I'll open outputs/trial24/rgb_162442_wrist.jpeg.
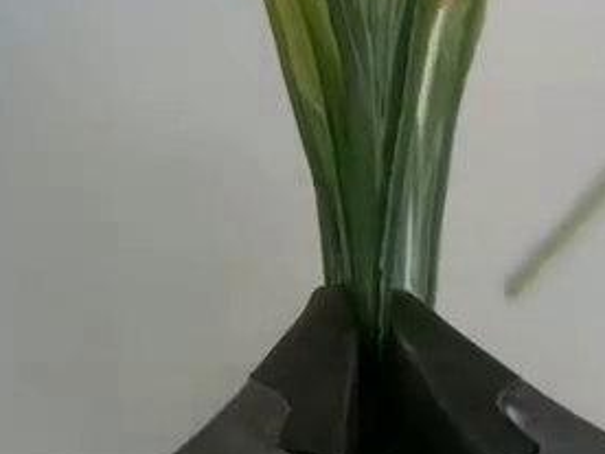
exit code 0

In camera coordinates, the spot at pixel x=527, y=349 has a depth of 25.7 centimetres.
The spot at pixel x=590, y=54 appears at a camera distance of 33.9 centimetres.
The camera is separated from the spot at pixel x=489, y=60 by 30.9 centimetres.
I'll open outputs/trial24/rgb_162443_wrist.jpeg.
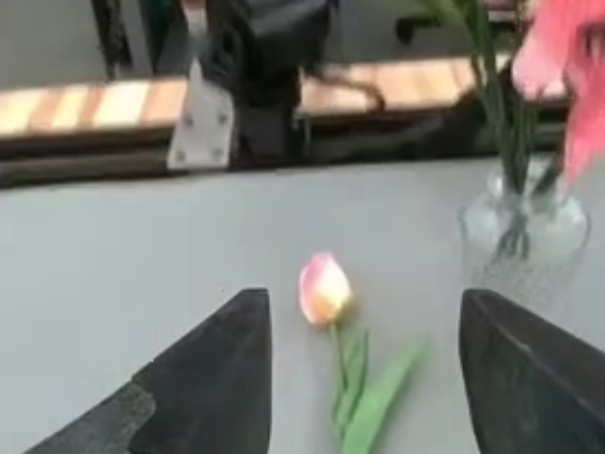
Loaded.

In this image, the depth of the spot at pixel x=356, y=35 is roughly 266.8 centimetres.
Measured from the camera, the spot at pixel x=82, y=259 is 51.4 centimetres away.
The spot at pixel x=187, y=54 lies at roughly 225.4 centimetres from the camera.
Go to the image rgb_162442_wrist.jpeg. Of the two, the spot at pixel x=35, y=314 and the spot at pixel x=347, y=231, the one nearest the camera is the spot at pixel x=347, y=231.
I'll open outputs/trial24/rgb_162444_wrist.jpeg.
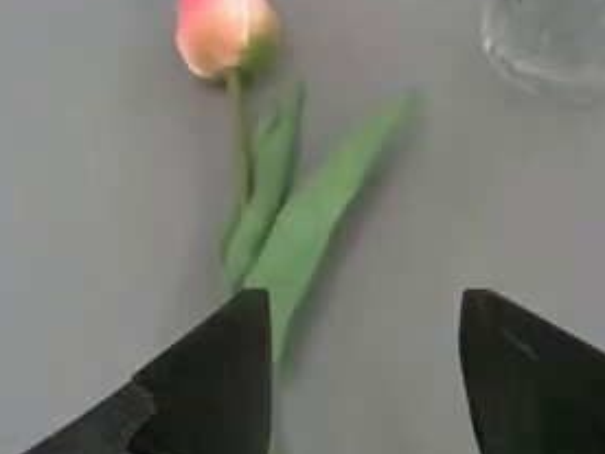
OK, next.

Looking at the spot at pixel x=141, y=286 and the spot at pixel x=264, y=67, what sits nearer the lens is the spot at pixel x=141, y=286.
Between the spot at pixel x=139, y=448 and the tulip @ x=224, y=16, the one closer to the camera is the spot at pixel x=139, y=448.
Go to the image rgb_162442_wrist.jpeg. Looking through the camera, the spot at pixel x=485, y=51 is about 31.1 centimetres away.
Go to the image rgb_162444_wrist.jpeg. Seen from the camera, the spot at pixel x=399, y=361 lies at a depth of 18.2 centimetres.
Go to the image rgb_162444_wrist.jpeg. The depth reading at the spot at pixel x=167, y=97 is 23.8 centimetres.
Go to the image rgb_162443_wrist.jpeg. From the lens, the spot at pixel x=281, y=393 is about 41.3 centimetres away.
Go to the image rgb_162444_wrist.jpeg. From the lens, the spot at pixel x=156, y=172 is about 22.1 centimetres away.
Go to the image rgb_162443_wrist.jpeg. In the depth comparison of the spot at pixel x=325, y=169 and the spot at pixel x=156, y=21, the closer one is the spot at pixel x=325, y=169.
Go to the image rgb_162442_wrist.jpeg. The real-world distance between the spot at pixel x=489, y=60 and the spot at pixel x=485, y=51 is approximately 0.5 centimetres.
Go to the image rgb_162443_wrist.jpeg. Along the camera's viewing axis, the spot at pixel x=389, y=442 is 38.5 centimetres out.
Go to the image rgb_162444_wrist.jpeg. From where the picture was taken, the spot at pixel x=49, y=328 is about 19.5 centimetres away.
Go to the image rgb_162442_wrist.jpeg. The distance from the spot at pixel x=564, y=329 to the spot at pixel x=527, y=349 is 2.0 centimetres.
